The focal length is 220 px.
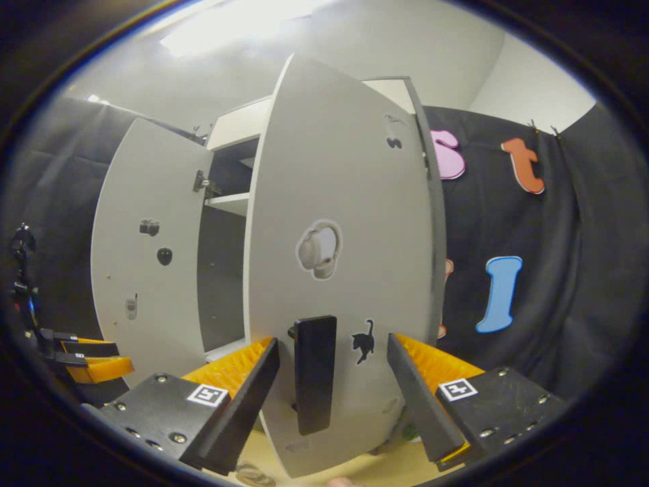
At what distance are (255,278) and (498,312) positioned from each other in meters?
0.67

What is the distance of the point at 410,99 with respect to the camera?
11.16 inches

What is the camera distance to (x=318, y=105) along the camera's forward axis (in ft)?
0.57

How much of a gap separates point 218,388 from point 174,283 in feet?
1.03

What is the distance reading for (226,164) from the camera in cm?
42.7

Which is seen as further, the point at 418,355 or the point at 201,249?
the point at 201,249

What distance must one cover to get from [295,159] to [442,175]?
53.5 cm

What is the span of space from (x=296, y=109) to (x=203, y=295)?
405mm

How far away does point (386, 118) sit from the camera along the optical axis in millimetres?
233

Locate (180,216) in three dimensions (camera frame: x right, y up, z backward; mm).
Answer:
(-253, 56, -317)

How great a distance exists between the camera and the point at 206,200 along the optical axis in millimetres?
388

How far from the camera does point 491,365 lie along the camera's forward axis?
1.424 feet

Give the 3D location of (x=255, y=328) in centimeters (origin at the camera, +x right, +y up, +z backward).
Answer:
(-4.8, -6.6, -13.2)

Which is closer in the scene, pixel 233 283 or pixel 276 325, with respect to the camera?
pixel 276 325

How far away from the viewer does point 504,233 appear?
18.24 inches

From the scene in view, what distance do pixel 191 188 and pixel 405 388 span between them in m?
0.44

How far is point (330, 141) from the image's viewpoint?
180mm

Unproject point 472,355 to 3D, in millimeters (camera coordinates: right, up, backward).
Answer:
(454, -387, -466)

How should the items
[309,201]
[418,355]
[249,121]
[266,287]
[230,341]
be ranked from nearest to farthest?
[418,355], [266,287], [309,201], [249,121], [230,341]

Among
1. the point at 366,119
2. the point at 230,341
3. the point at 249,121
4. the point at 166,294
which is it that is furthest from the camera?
the point at 230,341

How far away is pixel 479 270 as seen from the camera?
48.6 cm

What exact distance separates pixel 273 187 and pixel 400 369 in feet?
0.53

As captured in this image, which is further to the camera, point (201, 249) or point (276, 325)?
point (201, 249)
